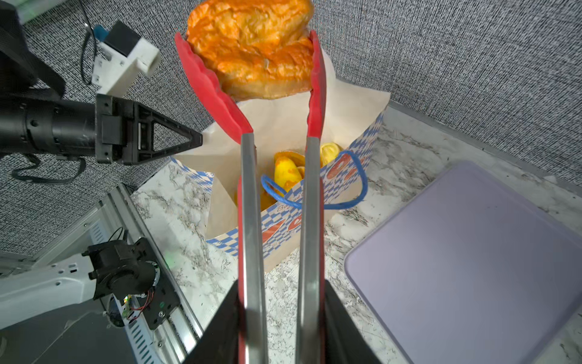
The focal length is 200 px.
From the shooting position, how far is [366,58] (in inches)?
23.90

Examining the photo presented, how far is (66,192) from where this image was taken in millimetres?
566

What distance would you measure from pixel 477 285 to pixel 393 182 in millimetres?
228

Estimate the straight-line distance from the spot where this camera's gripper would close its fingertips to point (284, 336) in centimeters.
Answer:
37.6

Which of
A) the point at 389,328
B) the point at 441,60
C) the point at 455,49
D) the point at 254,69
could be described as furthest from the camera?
the point at 441,60

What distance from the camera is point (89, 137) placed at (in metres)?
0.216

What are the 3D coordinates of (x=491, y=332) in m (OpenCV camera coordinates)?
(0.348, 0.243, 0.340)

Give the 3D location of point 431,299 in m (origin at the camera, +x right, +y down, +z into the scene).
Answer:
(0.273, 0.211, 0.374)

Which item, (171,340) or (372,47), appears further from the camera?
(372,47)

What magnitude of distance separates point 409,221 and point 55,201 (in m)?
0.908

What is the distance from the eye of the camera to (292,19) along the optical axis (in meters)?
0.127

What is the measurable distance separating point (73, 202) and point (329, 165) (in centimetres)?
75.6

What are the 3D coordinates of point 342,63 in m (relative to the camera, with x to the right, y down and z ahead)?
(0.198, -0.351, 0.679)

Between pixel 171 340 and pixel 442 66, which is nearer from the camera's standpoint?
pixel 171 340

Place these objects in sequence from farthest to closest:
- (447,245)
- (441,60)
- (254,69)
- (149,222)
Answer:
(149,222)
(441,60)
(447,245)
(254,69)

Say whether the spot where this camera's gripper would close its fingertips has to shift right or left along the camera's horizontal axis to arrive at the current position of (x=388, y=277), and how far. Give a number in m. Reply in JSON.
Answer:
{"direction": "right", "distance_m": 0.206}

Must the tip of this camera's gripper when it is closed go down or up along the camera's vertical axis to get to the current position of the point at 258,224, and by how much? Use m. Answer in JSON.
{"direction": "up", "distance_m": 0.033}

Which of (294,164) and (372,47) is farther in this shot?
(372,47)

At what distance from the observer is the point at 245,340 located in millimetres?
70

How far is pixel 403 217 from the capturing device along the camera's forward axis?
1.472ft

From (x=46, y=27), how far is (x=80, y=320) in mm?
591

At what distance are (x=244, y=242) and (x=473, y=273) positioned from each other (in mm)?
500

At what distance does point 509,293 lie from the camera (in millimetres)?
359

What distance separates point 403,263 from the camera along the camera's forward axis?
1.338 feet

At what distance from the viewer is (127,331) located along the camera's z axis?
1.448 feet

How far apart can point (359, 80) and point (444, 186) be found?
39.5 centimetres

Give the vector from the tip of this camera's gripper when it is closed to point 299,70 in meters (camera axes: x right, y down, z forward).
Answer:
(0.009, -0.112, 0.031)
